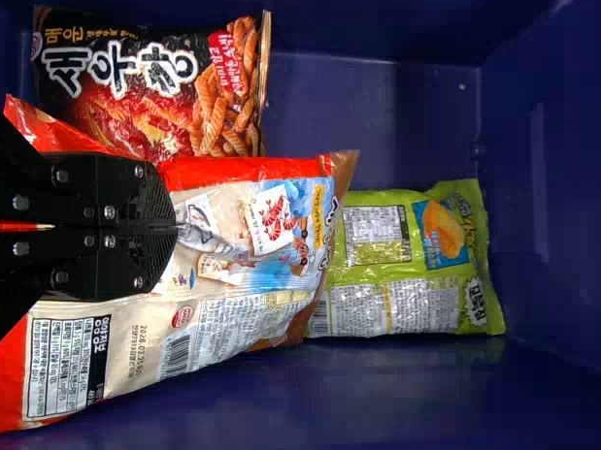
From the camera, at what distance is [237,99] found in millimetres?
242

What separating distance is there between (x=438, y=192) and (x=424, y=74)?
4.03 inches

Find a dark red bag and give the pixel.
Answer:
(144,81)

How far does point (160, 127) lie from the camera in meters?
0.23

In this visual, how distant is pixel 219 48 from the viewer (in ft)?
0.79

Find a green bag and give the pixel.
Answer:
[407,266]

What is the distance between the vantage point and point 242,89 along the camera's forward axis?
24.2 centimetres

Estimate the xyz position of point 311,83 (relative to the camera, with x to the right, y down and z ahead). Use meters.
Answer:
(0.008, -0.112, 0.302)

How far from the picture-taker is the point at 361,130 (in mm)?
305

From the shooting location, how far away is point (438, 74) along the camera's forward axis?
1.041 feet

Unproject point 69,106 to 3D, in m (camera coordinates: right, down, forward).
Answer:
(-0.137, -0.071, 0.227)

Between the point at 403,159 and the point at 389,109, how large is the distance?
4.3 centimetres

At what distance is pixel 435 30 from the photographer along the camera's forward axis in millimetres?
276

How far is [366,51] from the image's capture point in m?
0.30

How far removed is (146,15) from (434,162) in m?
0.24

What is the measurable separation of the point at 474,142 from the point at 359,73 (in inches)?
4.37
